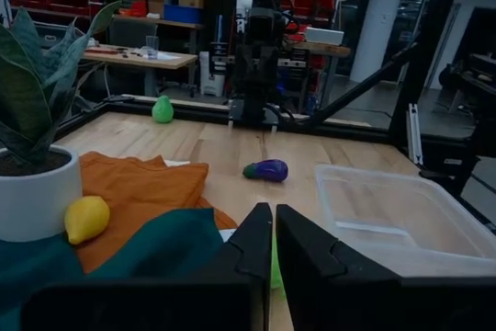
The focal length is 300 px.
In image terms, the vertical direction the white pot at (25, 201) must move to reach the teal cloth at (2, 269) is down.
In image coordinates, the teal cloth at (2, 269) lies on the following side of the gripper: left.
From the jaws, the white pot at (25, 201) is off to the left as seen in the photo.
